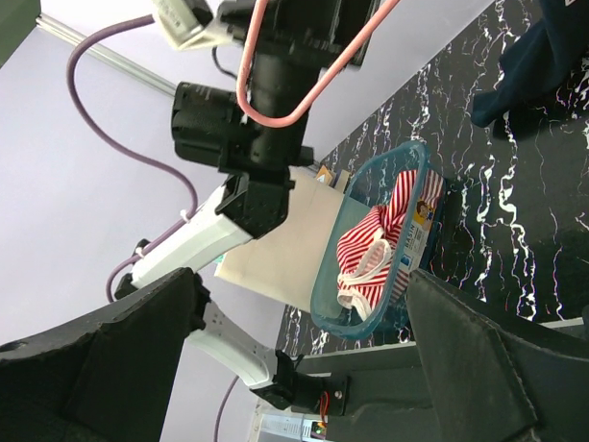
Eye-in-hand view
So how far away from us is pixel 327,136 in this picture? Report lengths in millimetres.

approximately 1251 mm

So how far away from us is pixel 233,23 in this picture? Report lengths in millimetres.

approximately 254 mm

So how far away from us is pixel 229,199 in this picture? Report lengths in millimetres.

approximately 396 mm

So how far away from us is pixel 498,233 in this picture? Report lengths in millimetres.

approximately 526 mm

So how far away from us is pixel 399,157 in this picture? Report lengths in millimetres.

approximately 710 mm

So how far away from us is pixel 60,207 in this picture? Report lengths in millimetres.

approximately 952 mm

